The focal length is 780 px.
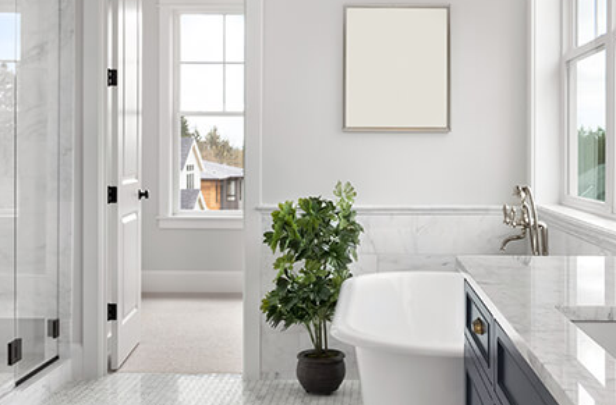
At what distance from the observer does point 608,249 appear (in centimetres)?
269

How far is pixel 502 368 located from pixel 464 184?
7.92ft

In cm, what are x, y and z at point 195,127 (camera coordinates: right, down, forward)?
(-89, -60, 621)

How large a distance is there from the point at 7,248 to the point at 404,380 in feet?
6.01

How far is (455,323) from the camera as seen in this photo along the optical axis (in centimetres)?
324

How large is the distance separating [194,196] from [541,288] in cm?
484

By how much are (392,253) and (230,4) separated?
120 inches

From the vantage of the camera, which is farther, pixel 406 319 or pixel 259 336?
pixel 259 336

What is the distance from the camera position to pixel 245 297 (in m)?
3.90

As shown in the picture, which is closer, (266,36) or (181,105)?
(266,36)

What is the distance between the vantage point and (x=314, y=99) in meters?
3.83

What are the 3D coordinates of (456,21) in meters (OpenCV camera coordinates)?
(0.73, -0.89, 3.79)

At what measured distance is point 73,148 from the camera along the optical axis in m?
3.86

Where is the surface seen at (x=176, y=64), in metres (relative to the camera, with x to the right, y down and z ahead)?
(-1.03, -1.09, 6.14)

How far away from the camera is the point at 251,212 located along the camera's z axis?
151 inches

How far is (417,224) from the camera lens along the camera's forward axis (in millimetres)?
3819

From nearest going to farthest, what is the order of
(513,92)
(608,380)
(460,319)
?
(608,380) < (460,319) < (513,92)

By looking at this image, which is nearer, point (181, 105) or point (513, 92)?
point (513, 92)

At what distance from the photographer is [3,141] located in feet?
10.7

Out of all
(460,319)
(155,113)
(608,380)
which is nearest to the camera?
(608,380)

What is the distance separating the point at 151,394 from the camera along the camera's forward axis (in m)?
3.71

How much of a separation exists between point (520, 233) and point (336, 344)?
41.3 inches

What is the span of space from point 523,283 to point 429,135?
7.15 ft
